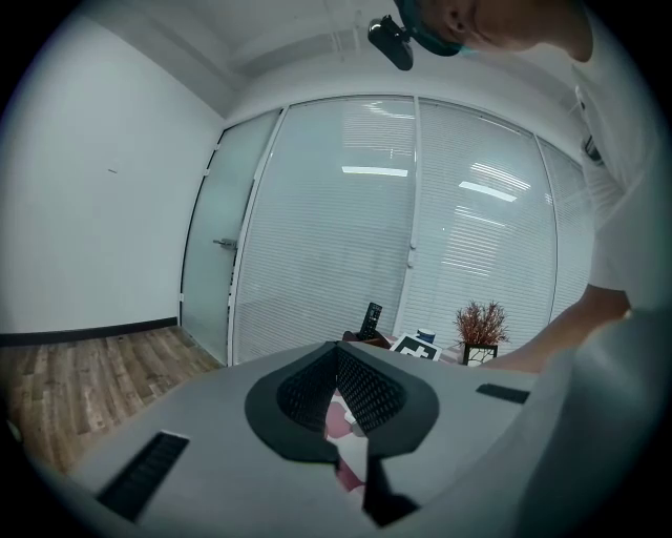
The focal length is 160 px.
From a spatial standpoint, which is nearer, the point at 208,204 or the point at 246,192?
the point at 246,192

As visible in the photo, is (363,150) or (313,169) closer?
(363,150)

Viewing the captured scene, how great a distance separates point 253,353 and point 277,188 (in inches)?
47.85

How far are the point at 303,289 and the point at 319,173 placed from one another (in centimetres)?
74.1

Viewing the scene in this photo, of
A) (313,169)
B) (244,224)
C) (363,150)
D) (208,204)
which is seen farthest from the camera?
(208,204)

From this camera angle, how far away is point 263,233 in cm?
102.9

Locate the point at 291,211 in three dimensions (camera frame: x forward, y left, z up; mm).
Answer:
(974, 283, 362)

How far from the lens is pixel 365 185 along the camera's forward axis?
85.0 centimetres

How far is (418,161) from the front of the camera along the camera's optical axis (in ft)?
2.54

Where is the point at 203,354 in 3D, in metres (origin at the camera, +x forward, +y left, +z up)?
(1.088, 1.202, -0.793)

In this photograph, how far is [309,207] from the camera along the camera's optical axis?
940 mm

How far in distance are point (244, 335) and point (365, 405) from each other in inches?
50.60

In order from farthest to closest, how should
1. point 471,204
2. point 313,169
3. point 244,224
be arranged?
point 244,224
point 313,169
point 471,204

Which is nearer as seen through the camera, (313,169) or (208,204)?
(313,169)

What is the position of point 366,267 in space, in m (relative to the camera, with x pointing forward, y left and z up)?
(0.831, -0.168, 0.001)

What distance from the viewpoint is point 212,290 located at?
113.1 cm

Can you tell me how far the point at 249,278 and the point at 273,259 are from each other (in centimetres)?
25.4

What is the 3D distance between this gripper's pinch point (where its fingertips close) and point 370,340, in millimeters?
352

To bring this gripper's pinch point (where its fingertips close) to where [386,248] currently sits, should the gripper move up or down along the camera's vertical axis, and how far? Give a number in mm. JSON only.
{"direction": "up", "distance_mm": 155}

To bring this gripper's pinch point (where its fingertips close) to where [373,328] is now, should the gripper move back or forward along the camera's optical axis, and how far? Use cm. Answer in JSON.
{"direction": "forward", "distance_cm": 33.1}

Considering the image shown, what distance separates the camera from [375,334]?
1.450 feet

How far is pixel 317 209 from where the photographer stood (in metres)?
0.92

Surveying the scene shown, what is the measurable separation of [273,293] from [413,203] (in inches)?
39.12

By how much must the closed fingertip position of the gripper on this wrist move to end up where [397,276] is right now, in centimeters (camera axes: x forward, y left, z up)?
(67.8, -31.4, 0.6)

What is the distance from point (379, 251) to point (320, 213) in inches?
16.19

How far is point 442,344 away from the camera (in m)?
0.70

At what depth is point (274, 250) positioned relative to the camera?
0.99 metres
